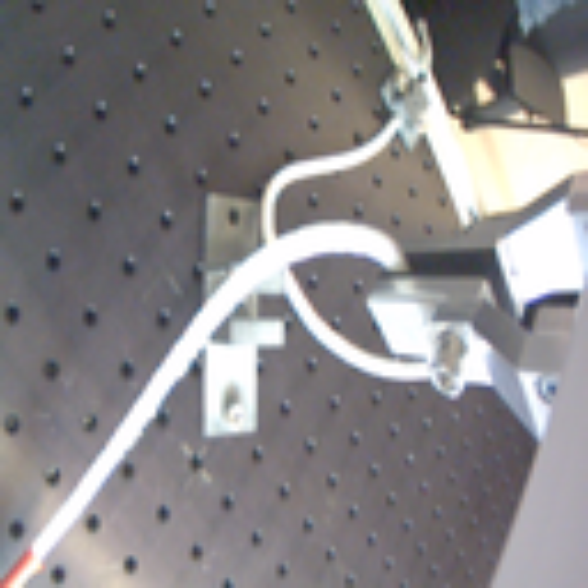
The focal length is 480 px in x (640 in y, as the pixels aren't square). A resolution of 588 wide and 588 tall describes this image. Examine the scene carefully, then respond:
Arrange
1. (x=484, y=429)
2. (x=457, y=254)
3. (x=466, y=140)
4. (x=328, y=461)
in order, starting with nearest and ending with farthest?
1. (x=457, y=254)
2. (x=328, y=461)
3. (x=484, y=429)
4. (x=466, y=140)

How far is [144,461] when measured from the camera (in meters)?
0.211

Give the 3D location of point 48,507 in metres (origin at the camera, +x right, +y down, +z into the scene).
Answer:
(-0.104, 0.069, 0.184)

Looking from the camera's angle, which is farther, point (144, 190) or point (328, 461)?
point (328, 461)

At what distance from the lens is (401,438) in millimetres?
312

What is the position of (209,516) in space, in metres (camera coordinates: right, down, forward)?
(-0.040, 0.084, 0.229)

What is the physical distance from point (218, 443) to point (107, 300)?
0.249ft

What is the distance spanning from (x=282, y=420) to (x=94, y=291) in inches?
4.40

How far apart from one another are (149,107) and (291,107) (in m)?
0.084

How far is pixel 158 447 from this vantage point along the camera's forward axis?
215 millimetres

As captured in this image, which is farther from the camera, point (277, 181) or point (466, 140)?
point (466, 140)

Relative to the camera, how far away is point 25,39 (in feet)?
0.595

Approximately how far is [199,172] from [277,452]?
11.7 centimetres

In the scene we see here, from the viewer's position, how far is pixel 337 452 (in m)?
0.278

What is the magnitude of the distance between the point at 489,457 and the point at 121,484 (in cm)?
30.4

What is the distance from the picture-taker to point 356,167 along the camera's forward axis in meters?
0.293

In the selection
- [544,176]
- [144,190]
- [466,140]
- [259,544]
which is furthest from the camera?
[544,176]

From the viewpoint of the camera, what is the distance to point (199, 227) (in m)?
0.230

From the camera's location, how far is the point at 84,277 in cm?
19.7

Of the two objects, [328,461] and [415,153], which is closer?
[328,461]

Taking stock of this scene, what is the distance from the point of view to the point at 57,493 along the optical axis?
0.611 feet

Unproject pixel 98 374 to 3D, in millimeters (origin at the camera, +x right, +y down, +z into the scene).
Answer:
(-84, 27, 200)

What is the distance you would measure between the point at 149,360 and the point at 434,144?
0.244 m
